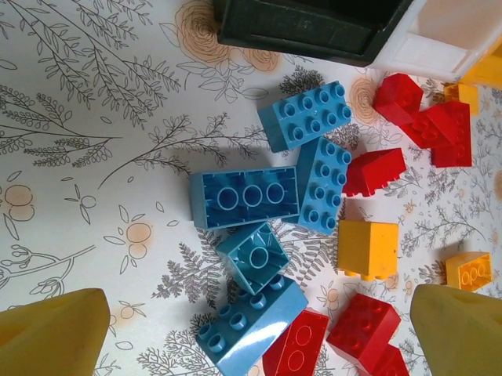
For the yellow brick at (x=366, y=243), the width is 0.043 m.
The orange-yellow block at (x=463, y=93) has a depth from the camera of 0.317 m.
